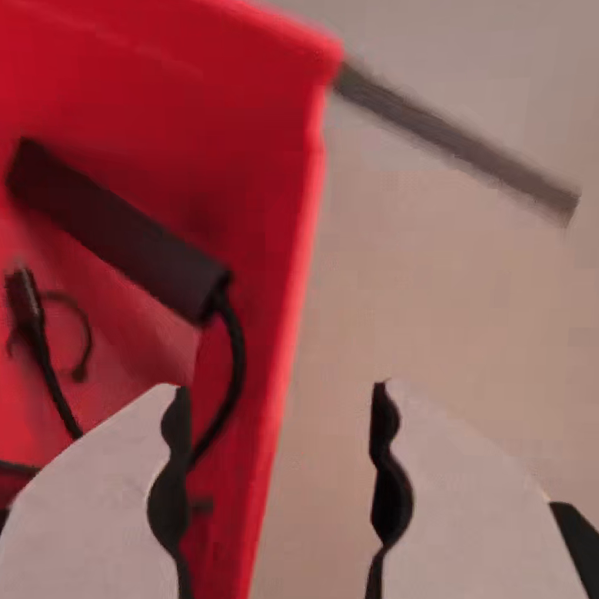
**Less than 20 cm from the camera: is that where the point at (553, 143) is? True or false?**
False

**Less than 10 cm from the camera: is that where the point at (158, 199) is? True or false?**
False

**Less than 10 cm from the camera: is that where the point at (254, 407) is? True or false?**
False

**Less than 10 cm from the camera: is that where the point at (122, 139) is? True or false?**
False

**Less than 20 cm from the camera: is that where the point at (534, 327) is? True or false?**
False

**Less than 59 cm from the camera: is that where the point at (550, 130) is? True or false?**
True

